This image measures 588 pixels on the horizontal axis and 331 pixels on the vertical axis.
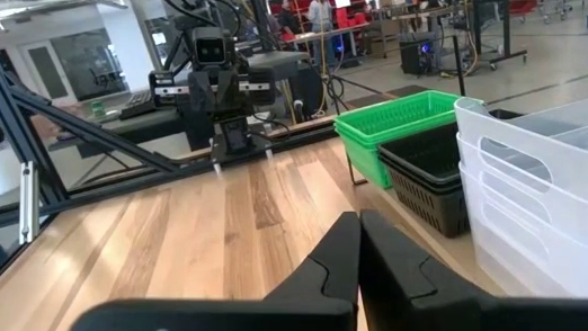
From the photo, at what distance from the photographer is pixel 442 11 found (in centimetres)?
361.6

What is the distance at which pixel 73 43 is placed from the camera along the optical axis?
3.531 meters

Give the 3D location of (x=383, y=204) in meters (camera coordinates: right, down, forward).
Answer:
(0.110, 0.048, 0.438)

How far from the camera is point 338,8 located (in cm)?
372.2

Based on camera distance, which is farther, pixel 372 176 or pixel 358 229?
pixel 372 176

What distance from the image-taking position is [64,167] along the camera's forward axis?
0.877 meters

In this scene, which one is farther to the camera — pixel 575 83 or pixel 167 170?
pixel 575 83

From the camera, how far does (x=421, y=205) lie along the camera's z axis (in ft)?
1.237

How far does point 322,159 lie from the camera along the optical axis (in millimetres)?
614

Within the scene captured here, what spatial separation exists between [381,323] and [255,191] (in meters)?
0.496

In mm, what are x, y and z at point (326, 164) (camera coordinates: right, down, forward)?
(53, -1, 587)

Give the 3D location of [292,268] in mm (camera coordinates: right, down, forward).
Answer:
(-1, 106, 376)

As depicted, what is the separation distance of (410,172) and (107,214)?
519 millimetres

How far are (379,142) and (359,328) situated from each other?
210 mm

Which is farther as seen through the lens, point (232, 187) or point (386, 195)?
point (232, 187)

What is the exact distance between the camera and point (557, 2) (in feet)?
12.506

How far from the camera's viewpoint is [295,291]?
2.39 inches

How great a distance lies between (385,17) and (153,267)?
12.837 ft

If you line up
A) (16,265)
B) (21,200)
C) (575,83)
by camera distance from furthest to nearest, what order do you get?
(575,83) → (21,200) → (16,265)

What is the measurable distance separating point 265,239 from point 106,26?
383.0 centimetres

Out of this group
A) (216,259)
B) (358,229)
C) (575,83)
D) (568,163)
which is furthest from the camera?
(575,83)

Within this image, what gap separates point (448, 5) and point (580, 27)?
1577mm

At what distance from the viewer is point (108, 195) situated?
0.735 metres
